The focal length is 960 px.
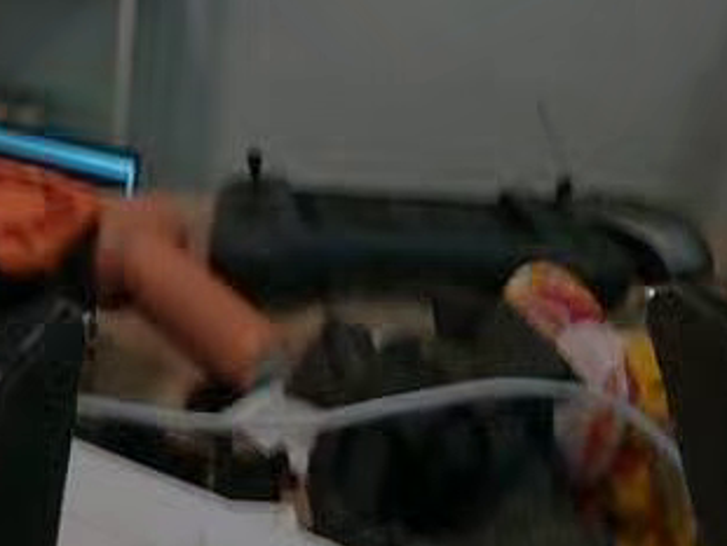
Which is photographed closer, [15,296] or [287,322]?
[15,296]

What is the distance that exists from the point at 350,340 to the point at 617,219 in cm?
24.2

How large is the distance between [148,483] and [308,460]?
0.099 m

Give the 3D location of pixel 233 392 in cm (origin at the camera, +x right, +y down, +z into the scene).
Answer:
(-5.2, 4.7, 37.9)

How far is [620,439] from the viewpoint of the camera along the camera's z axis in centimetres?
34.1

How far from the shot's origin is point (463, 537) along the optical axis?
29.5cm

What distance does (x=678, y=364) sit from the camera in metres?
0.104

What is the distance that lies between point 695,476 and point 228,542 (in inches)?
6.25

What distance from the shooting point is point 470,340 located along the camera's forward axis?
1.038ft

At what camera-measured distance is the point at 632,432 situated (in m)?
0.337

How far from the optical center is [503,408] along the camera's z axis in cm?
29.9

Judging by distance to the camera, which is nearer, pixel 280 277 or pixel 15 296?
pixel 15 296

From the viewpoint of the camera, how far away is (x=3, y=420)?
0.079 m

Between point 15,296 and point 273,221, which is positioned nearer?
point 15,296

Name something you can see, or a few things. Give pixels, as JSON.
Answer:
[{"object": "black controller", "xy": [423, 240]}]

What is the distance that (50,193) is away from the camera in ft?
1.149

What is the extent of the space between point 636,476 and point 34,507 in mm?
283

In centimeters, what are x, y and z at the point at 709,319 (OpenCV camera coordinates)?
(3.4, 0.4, 9.8)
